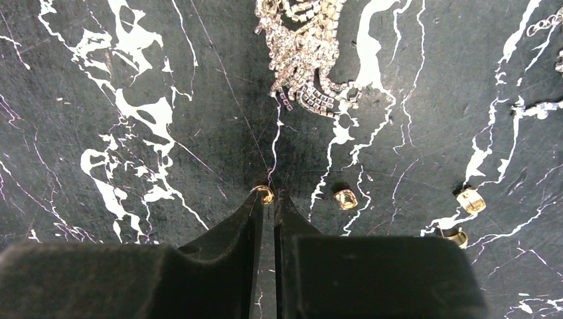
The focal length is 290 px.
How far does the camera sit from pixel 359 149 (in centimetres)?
13.7

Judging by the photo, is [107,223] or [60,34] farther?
[107,223]

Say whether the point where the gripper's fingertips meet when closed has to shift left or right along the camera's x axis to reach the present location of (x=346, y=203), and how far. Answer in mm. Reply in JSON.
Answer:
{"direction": "right", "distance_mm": 41}

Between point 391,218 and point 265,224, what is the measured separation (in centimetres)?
7.2

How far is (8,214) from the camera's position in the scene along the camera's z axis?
0.192m

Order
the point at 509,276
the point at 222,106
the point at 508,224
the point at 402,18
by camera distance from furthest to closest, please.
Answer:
1. the point at 509,276
2. the point at 508,224
3. the point at 222,106
4. the point at 402,18

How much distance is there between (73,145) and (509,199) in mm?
230

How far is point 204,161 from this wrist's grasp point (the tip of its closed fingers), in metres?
0.037

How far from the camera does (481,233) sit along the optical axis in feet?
0.520

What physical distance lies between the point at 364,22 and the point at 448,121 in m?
0.057

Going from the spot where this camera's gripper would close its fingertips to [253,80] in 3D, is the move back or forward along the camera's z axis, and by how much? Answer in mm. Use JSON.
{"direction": "back", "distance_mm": 25}

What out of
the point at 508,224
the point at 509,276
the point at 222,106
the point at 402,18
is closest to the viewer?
the point at 402,18

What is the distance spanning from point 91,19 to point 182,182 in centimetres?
8.5

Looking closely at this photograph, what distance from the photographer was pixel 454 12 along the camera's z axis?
102 millimetres

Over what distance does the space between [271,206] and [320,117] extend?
0.198 ft

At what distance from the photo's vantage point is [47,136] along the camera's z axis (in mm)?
152

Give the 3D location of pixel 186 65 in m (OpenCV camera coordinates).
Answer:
(-0.041, -0.042, 0.123)

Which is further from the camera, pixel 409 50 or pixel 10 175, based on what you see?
pixel 10 175

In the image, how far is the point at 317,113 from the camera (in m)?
0.128

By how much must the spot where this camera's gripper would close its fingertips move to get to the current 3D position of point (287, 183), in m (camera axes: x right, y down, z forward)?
(0.011, -0.006, 0.004)

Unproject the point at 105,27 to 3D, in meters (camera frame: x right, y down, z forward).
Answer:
(-0.073, -0.056, 0.118)

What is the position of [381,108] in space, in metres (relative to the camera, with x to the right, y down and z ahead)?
(0.043, -0.023, 0.125)

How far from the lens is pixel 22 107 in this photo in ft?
0.470

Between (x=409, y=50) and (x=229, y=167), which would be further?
(x=229, y=167)

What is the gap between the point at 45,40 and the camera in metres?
0.123

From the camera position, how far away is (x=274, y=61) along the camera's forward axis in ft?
0.381

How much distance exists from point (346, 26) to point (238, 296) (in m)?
0.099
